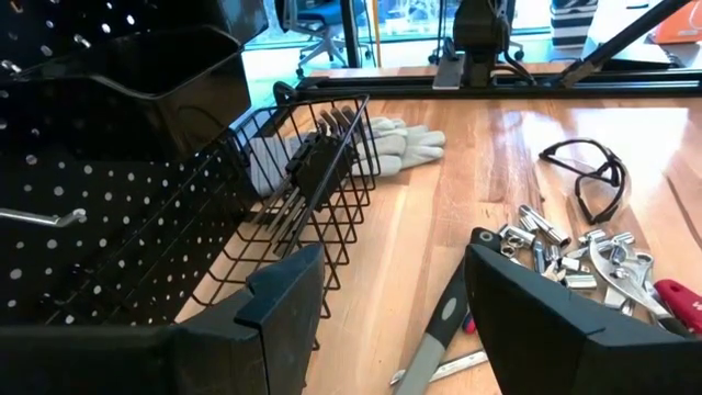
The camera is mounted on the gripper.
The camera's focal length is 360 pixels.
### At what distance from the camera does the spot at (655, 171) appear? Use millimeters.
457 mm.

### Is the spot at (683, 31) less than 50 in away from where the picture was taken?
No.

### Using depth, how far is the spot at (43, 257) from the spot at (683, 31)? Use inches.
150.7 in.

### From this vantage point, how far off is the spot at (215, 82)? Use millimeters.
214 mm.

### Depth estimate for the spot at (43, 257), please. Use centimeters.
23.5 cm.

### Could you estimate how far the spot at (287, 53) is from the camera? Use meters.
3.644 m.

